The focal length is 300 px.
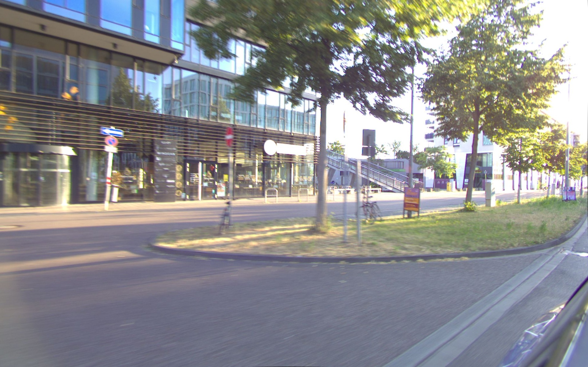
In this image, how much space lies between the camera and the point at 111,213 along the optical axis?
1231cm

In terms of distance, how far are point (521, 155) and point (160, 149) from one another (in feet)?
73.9

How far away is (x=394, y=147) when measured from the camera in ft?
253

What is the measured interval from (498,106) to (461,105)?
1471 mm

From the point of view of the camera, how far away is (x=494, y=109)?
13.5m

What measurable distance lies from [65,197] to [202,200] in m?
6.79

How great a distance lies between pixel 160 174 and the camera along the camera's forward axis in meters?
17.4

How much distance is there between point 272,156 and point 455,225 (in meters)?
15.4

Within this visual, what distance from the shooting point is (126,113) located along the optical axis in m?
16.9

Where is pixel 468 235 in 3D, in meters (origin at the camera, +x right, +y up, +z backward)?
(4.28, -1.30, -7.31)

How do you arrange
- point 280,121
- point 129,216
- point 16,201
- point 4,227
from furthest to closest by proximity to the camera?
point 280,121 → point 16,201 → point 129,216 → point 4,227

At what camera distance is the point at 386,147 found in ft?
208

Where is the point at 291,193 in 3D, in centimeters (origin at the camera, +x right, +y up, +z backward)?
(14, -114, -2656)

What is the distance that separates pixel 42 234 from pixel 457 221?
12183 millimetres

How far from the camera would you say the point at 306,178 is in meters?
25.6

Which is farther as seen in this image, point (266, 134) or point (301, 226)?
point (266, 134)

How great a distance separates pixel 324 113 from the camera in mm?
7898

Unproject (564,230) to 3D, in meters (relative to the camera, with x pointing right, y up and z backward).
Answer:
(7.74, -1.37, -8.57)

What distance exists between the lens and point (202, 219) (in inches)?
452

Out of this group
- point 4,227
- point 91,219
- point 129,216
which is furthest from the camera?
point 129,216

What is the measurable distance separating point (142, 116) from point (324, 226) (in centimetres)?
1405

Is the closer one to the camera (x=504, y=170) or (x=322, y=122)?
(x=322, y=122)
